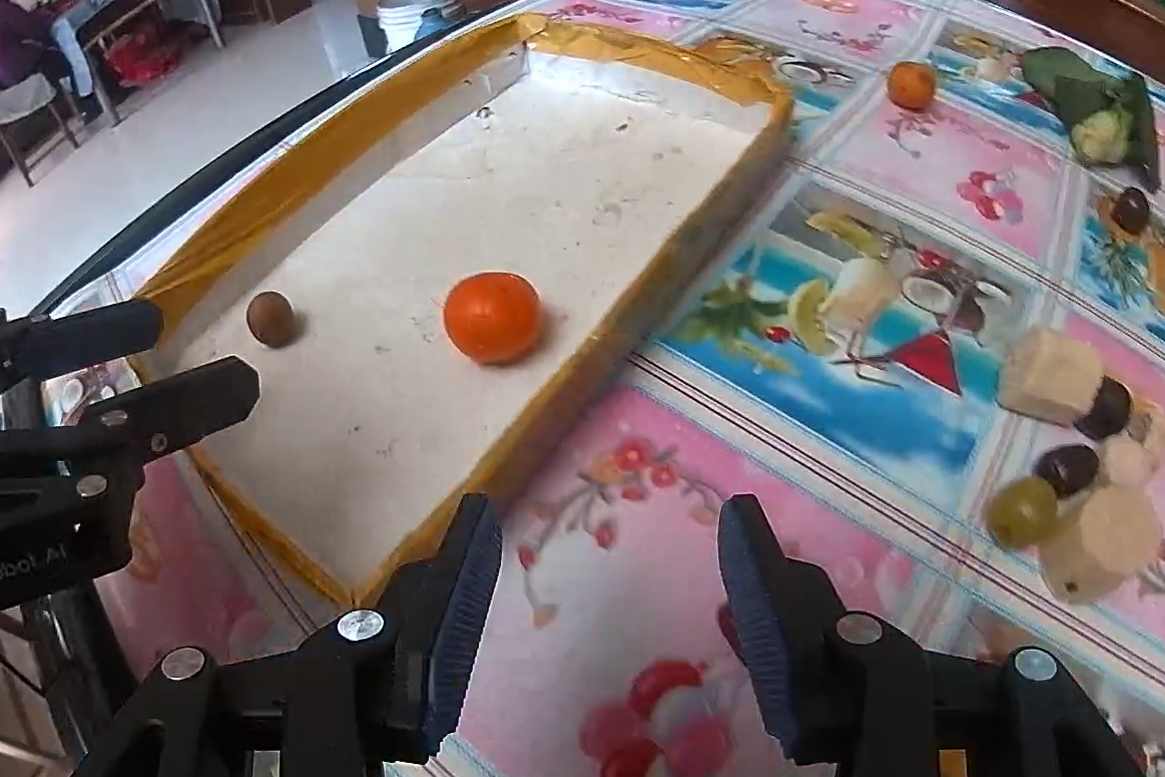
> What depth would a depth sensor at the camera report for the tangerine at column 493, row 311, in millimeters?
210 millimetres
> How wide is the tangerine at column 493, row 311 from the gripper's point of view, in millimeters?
35 millimetres
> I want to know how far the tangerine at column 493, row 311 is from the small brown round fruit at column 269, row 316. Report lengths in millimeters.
105 millimetres
